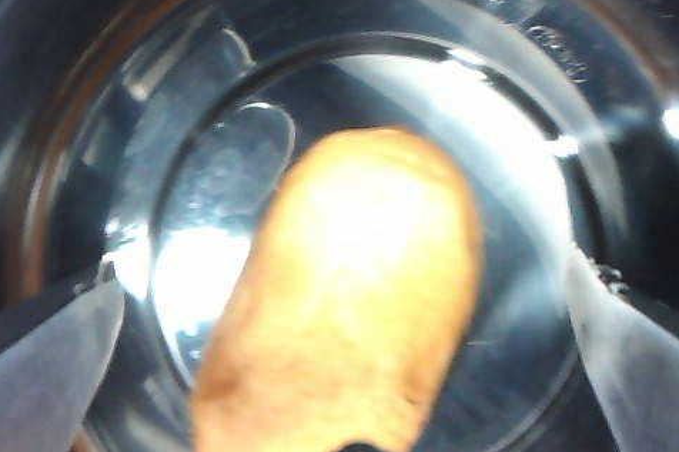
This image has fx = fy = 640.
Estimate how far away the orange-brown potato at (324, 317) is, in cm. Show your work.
True size ≈ 4.9 cm
Edges: (235, 287), (451, 360)
Size in pixels = sqrt((451 - 235)^2 + (360 - 287)^2) = 228 px
Distance from the camera = focal length * true size / size in pixels = 640 * 4.9 / 228 = 13.8 cm
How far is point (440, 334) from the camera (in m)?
0.130
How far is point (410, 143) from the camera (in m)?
0.138
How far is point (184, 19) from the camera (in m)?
0.180
